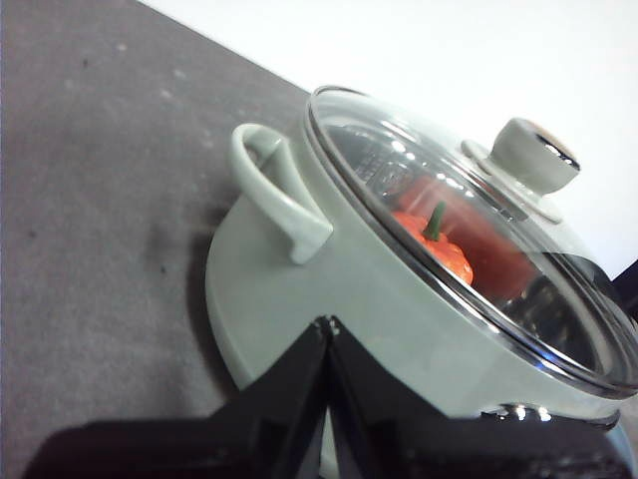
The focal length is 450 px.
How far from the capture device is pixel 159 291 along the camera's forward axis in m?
0.278

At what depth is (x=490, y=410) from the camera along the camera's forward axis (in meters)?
0.190

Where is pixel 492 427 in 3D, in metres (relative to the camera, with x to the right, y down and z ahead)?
(0.020, 0.023, 0.056)

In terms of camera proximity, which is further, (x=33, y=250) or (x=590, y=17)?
(x=590, y=17)

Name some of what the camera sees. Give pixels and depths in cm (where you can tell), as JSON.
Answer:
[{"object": "steamer", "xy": [319, 299], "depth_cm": 20.3}, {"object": "glass lid", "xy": [469, 239]}, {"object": "pumpkin", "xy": [439, 251]}]

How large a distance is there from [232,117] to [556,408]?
1.499 feet

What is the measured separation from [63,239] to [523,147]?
26.4cm

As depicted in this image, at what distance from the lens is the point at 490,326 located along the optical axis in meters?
0.178

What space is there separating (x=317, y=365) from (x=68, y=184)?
0.268m

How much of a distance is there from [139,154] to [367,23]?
0.528 meters

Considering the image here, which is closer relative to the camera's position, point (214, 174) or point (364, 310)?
point (364, 310)

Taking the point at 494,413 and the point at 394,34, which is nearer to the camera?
the point at 494,413

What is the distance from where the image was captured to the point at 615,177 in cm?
113.6

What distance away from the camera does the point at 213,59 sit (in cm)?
65.0

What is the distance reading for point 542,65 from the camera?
2.860 ft

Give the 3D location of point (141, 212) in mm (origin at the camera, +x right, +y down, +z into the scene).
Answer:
(-132, -20, 322)

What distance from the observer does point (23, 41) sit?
39.6cm

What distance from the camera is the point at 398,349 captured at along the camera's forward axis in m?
0.188
